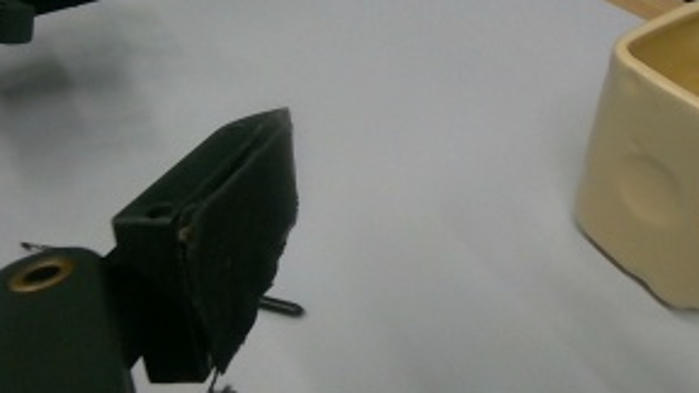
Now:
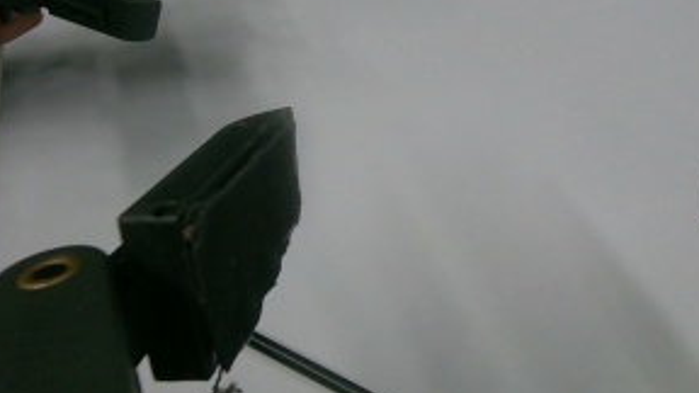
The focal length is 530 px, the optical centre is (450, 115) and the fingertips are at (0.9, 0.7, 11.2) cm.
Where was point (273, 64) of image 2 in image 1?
[156, 73]
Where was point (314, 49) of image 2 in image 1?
[193, 56]
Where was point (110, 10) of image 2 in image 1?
out of view
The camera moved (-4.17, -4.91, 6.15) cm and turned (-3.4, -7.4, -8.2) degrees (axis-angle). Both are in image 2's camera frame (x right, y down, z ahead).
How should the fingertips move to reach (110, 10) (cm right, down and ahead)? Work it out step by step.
Same point in image 1: out of view, so can't triangulate
Estimated depth ≈ 21.7 cm
Right of the camera ≈ -14.1 cm
Down from the camera ≈ -4.3 cm
From the fingertips = (right, down, depth) - fingertips = (-14.1, -4.3, 21.7) - (0.9, 0.7, 11.2) = (-15.0, -5.0, 10.5) cm
If I closed now, would that point be between the fingertips? no
